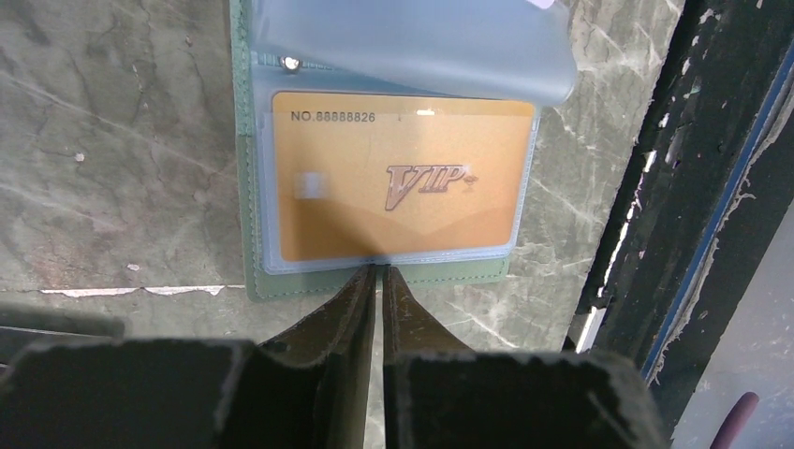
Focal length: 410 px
The breadth of the orange-gold card is about 5.4 centimetres.
Relative to the camera, the orange-gold card sits at a depth of 13.2 centimetres.
At full length, the orange-gold card measures close to 8.5 centimetres.
